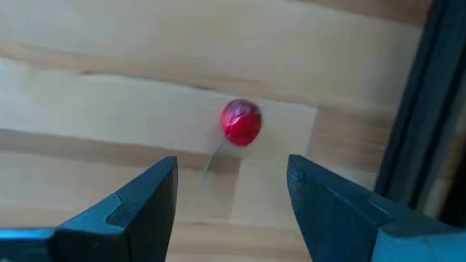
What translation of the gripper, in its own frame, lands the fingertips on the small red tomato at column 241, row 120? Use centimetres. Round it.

1 cm right, then 0 cm up, then 5 cm forward

